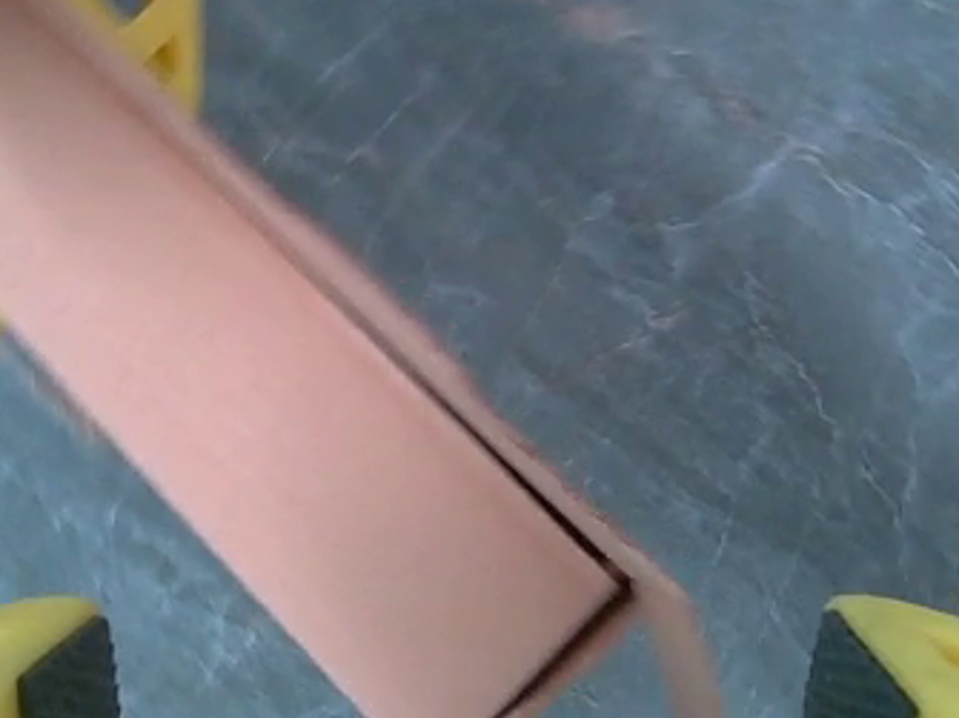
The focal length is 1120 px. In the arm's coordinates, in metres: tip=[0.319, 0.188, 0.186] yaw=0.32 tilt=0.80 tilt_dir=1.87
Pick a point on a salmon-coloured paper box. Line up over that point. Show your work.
Salmon-coloured paper box: at (290, 410)
Spot straight below the gripper: (451, 640)
Gap right in the image ≈ -0.024 m
Gap up in the image ≈ 0.032 m
Image right, in the arm's axes = (cos(yaw), sin(yaw)) = (cos(0.32), sin(0.32)) = (0.949, 0.315)
Image up, in the arm's axes = (-sin(yaw), cos(yaw)) = (-0.315, 0.949)
Move = gap right × image right + gap up × image up = -0.024 × (0.949, 0.315) + 0.032 × (-0.315, 0.949) = (-0.033, 0.023) m
Target = tip + move = (0.319, 0.188) + (-0.033, 0.023) = (0.286, 0.211) m
Length of the move = √((-0.033)² + 0.023²) = 0.040 m
Lined up before moving (within 0.02 m)? 0.040 ≥ 0.02, so no
